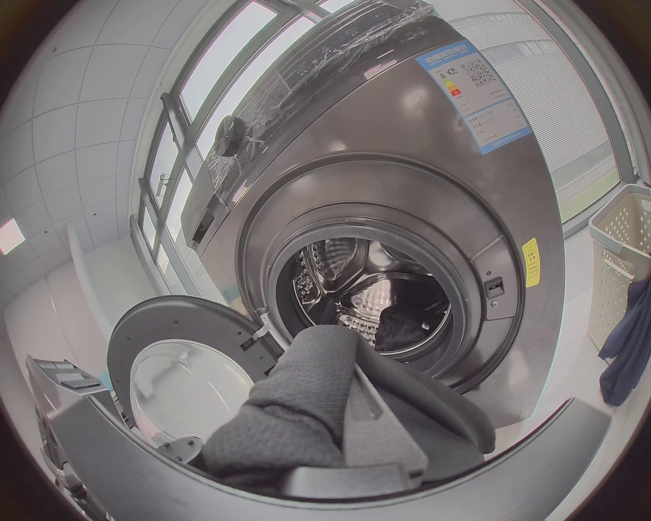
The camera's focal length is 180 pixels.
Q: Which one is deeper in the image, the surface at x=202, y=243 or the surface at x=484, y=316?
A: the surface at x=202, y=243
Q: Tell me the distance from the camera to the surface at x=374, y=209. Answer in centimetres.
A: ~18.0cm
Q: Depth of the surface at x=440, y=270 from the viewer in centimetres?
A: ~16.8cm
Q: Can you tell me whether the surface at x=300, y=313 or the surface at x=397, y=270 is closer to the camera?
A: the surface at x=300, y=313
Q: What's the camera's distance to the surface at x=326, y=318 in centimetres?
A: ~53.3cm
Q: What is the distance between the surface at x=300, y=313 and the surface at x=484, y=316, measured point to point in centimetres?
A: ~33.2cm
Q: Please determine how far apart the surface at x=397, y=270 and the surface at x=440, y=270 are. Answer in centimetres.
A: ~32.2cm
